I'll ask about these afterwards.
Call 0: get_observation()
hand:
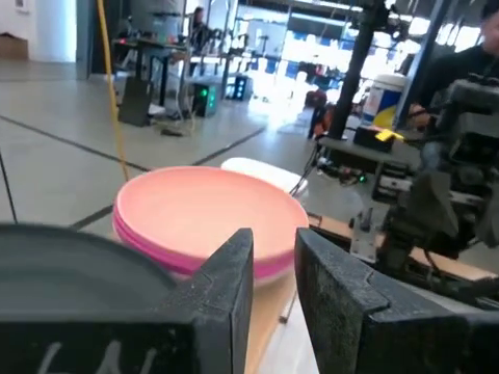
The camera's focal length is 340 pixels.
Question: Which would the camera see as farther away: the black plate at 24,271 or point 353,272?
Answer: black plate at 24,271

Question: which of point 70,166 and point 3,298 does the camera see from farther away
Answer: point 70,166

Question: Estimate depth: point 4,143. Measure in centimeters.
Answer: 254.8

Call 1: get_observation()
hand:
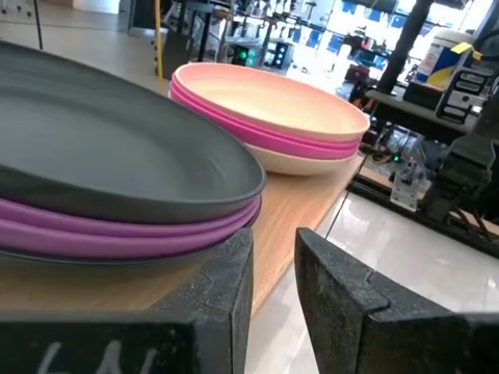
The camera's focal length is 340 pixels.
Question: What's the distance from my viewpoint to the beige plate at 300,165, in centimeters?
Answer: 28.4

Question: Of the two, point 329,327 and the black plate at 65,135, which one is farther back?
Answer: black plate at 65,135

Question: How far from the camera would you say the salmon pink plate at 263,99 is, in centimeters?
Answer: 38.7

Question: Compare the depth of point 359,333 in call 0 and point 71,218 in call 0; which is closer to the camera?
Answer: point 359,333 in call 0

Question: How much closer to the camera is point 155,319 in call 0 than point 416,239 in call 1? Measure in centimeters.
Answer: 54.7

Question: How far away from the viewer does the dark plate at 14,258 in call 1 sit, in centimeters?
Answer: 11.5

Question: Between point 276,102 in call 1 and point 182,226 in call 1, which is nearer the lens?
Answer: point 182,226 in call 1

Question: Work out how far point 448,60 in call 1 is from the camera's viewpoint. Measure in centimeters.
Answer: 104.4

